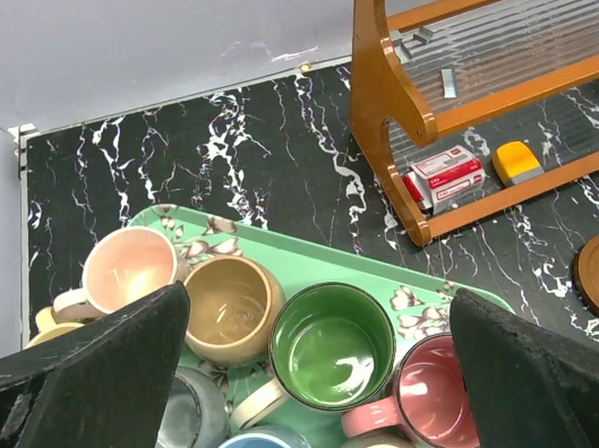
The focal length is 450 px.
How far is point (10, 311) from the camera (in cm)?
49.0
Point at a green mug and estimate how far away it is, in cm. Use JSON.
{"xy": [333, 333], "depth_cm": 45.4}
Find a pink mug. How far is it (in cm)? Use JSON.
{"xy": [428, 403], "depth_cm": 35.9}
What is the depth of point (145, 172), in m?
0.559
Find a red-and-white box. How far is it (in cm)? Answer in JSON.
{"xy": [436, 180], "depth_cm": 49.7}
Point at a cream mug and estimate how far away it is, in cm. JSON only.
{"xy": [134, 261], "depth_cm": 45.4}
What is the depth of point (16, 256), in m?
0.521
